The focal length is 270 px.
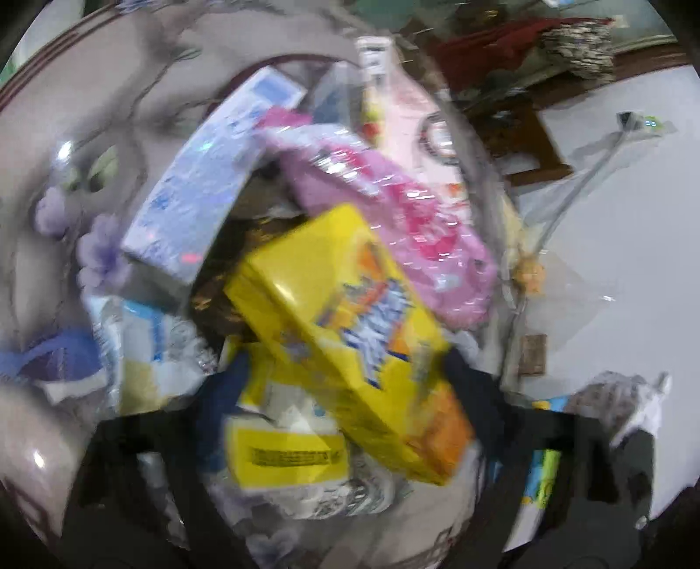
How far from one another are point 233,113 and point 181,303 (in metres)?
0.11

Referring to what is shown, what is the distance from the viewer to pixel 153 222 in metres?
0.08

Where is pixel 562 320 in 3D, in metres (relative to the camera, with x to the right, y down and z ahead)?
(0.465, 0.100, 0.443)

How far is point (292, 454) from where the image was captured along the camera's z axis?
0.10 m

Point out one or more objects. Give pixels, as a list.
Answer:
- yellow box [350,332]

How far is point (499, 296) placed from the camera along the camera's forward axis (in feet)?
1.34

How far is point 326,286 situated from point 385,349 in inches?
1.22

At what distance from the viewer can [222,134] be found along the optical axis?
0.358 feet

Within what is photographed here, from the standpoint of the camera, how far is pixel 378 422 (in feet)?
0.29

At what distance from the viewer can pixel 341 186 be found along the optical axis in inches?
4.76

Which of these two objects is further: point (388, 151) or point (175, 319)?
point (388, 151)

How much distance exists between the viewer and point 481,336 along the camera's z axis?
13.38 inches

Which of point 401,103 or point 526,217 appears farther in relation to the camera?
point 526,217

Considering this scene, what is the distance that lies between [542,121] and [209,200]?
101.1 cm

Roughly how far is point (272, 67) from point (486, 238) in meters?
0.41

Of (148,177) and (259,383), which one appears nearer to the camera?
(259,383)

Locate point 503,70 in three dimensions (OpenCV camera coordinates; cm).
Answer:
(53.3, -70.4, 60.7)

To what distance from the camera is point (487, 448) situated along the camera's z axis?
6.3 cm
